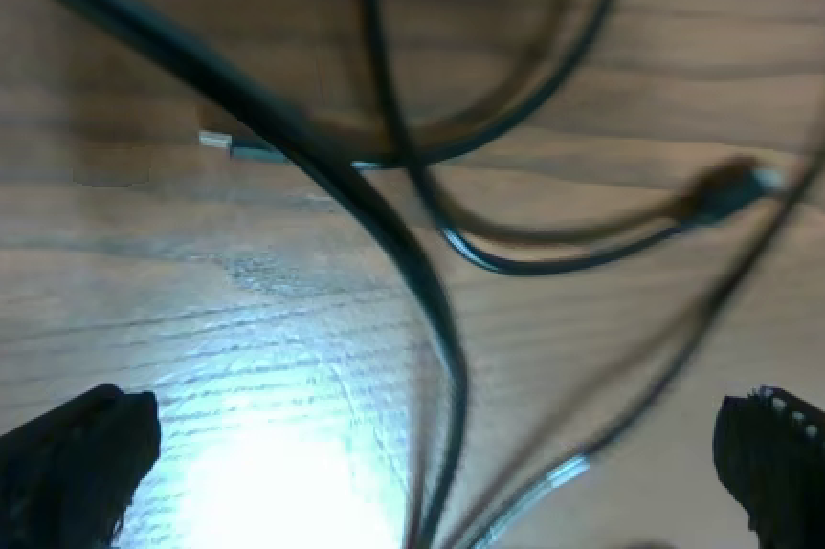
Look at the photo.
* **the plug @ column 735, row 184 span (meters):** 0.031
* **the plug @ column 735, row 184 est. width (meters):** 0.015
